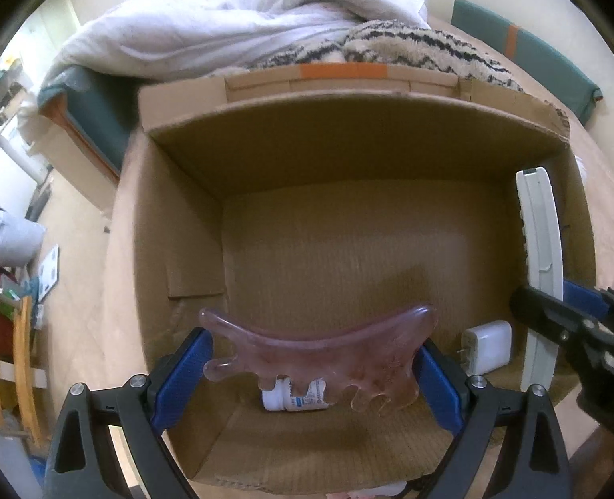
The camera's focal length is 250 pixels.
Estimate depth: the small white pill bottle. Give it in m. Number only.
0.149

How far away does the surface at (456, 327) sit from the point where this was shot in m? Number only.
0.172

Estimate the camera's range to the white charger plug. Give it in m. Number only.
0.147

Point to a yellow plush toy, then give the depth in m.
Not in the image

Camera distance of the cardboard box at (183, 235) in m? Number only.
0.129

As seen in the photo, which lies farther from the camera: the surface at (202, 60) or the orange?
Not found

